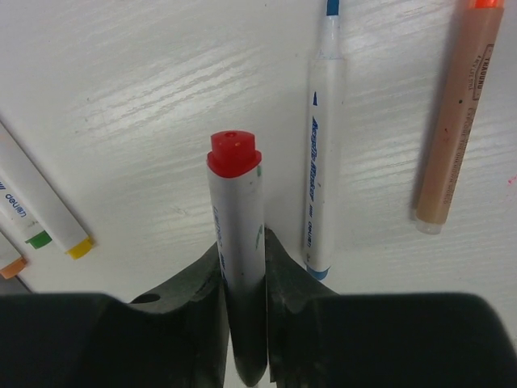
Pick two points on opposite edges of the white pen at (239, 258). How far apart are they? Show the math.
Real size: about 1.3 cm
Endpoints: (220, 259), (264, 257)
Apparent size = sqrt((264 - 220)^2 + (259 - 257)^2) = 44 px
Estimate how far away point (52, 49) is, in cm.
12.3
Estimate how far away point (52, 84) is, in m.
0.129
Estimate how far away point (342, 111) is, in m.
0.118
